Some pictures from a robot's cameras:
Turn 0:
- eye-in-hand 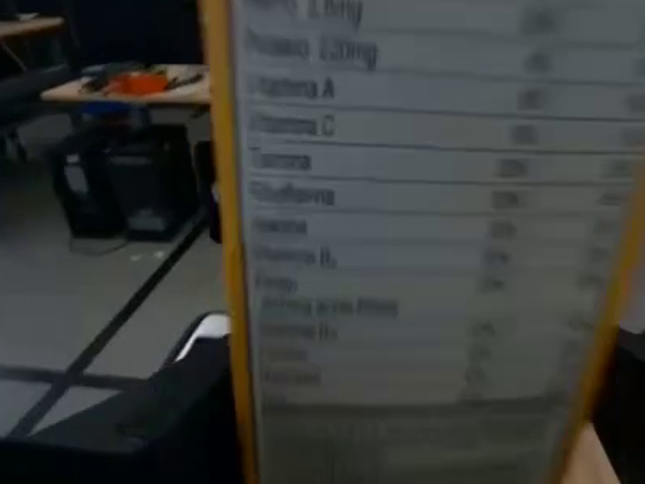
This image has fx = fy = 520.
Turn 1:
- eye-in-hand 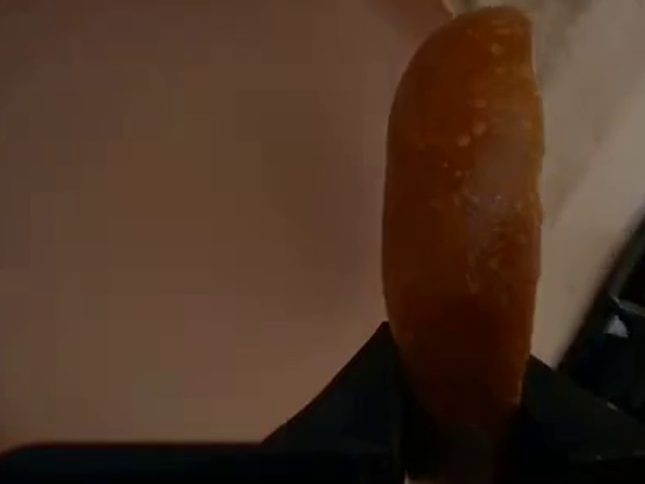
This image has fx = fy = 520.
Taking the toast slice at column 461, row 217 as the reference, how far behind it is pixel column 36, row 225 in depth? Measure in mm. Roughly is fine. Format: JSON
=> {"result_mm": 83}
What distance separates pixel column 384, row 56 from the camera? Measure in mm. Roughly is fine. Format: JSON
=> {"result_mm": 183}
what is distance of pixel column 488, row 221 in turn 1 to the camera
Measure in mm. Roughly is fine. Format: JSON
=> {"result_mm": 66}
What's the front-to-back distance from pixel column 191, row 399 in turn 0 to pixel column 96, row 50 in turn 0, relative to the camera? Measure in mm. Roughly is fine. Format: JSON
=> {"result_mm": 3626}
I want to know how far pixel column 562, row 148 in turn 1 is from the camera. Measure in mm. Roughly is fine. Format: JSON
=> {"result_mm": 242}
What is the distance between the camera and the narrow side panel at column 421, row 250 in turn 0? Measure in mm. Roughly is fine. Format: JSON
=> {"result_mm": 67}
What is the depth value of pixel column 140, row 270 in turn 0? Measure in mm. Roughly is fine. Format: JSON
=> {"result_mm": 2655}
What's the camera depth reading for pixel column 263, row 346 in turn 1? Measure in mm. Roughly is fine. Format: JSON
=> {"result_mm": 185}
